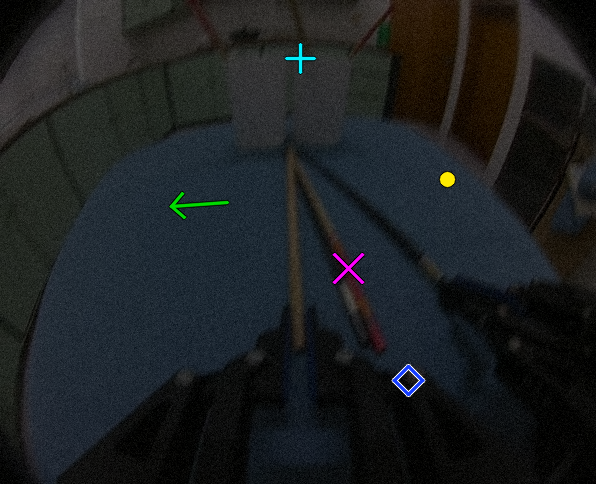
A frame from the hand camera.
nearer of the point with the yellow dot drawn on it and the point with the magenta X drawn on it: The point with the magenta X drawn on it
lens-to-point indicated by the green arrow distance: 0.19 metres
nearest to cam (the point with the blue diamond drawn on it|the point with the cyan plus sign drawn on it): The point with the blue diamond drawn on it
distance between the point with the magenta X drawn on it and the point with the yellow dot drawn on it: 0.22 metres
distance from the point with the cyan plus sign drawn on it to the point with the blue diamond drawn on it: 0.28 metres
